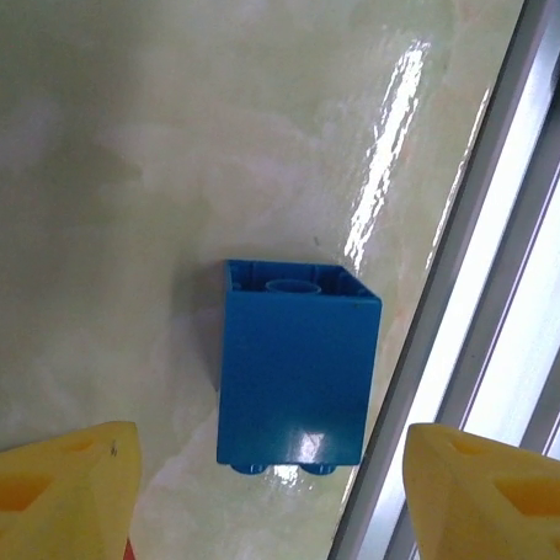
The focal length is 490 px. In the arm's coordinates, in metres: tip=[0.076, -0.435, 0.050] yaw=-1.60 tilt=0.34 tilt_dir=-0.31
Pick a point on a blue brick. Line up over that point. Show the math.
Blue brick: at (297, 363)
Going straight down, the gripper lands at: (269, 403)
Offset right in the image: about 0.006 m
Offset up in the image: about 0.008 m
Image right, in the arm's axes = (cos(yaw), sin(yaw)) = (cos(-1.60), sin(-1.60)) = (-0.029, -1.000)
Image up, in the arm's axes = (-sin(yaw), cos(yaw)) = (1.000, -0.029)
Move = offset right * image right + offset up * image up = 0.006 * (-0.029, -1.000) + 0.008 * (1.000, -0.029) = (0.008, -0.006) m
Goal = tip + move = (0.076, -0.435) + (0.008, -0.006) = (0.084, -0.441) m
Length of the move = sqrt(0.008^2 + (-0.006)^2) = 0.010 m
Lined up to begin with (within 0.02 m)? 0.010 < 0.02, so yes
